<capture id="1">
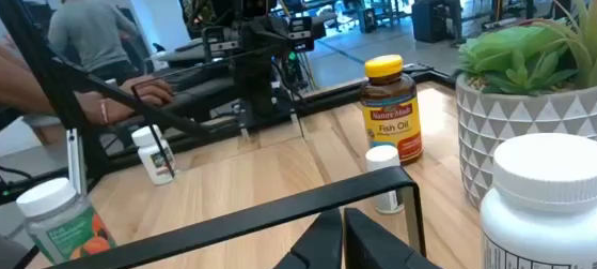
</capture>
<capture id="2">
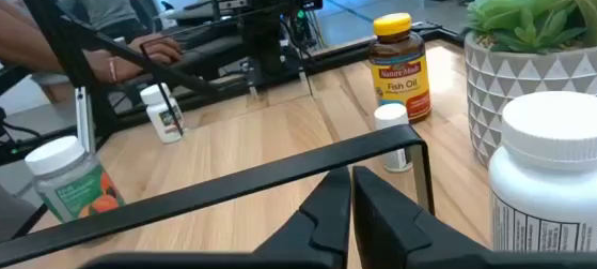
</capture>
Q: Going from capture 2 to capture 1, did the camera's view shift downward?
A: no
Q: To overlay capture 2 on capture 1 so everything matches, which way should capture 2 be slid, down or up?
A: down
